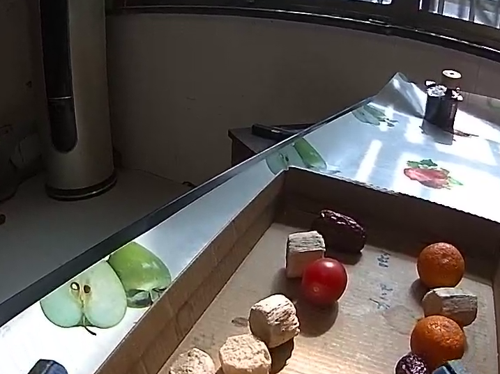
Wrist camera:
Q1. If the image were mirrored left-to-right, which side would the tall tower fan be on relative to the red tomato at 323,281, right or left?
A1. right

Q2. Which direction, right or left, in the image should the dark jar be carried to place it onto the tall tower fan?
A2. left

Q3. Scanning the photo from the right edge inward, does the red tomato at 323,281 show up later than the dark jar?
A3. yes

